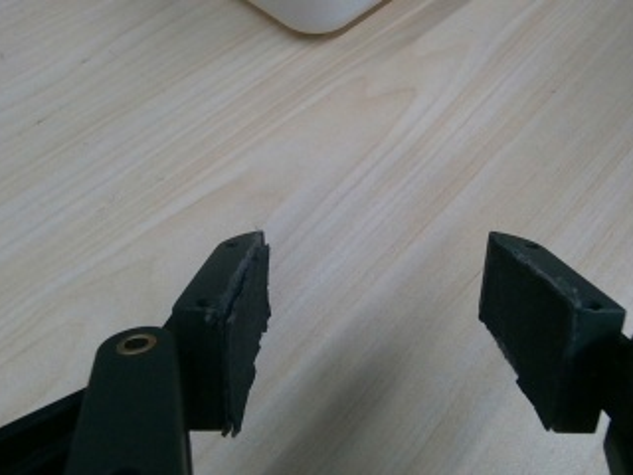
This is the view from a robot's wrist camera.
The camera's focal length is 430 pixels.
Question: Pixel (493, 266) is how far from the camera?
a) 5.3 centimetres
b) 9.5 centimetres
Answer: b) 9.5 centimetres

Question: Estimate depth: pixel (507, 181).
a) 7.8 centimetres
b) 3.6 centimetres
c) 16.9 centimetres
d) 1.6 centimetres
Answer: c) 16.9 centimetres

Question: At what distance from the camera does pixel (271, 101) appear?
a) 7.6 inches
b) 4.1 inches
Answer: a) 7.6 inches

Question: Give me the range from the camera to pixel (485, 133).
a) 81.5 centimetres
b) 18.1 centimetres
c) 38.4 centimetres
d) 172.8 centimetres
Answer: b) 18.1 centimetres

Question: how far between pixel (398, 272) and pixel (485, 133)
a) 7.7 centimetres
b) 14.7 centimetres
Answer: a) 7.7 centimetres

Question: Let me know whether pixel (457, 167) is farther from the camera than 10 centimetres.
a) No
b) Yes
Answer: b) Yes

